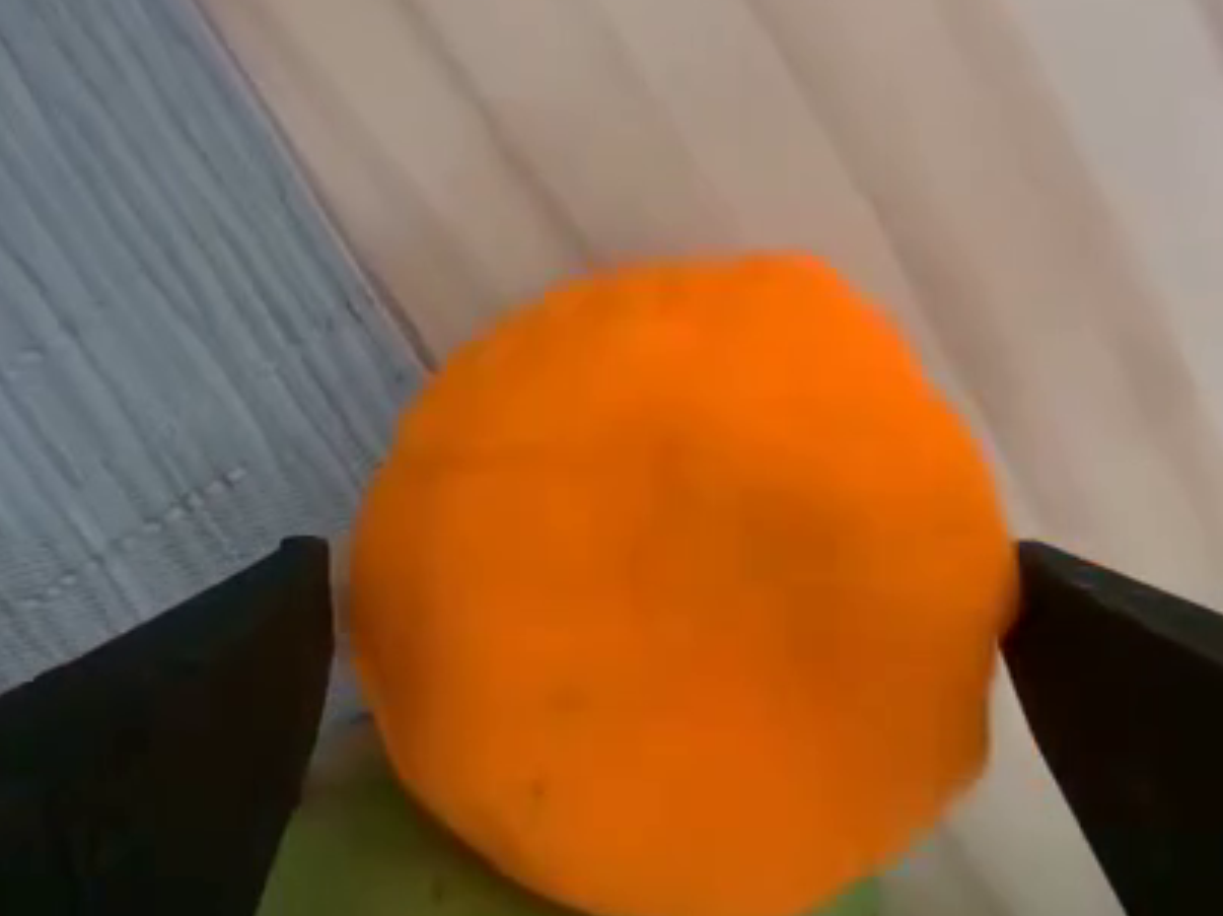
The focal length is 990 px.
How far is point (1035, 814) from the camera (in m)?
0.162
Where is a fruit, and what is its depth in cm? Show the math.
Pixel: (686, 549)
Edge pixels: (496, 329), (868, 874)
Size in pixels = √((868 − 496)² + (874 − 329)²) = 660 px
Physical size ≈ 6.7 cm
Distance = focal length × physical size ÷ size in pixels = 990 × 6.7 ÷ 660 = 10.1 cm
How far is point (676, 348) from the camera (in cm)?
9.3
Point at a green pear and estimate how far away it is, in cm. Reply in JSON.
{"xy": [400, 899], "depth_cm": 11.8}
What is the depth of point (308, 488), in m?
0.150
